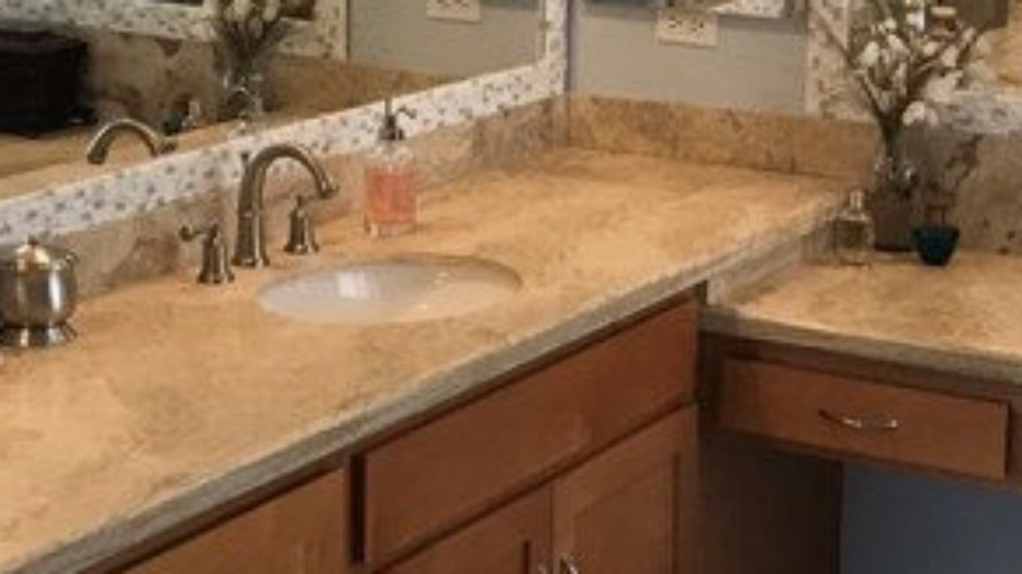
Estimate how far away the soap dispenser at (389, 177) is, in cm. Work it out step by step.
Edge pixels: (390, 100), (389, 237)
True size ≈ 19.2 cm
Apparent size = √((390 - 389)² + (237 - 100)²) = 137 px
Focal length ≈ 2400 px
Depth = focal length · true size / apparent size = 2400 · 19.2 / 137 = 336.4 cm
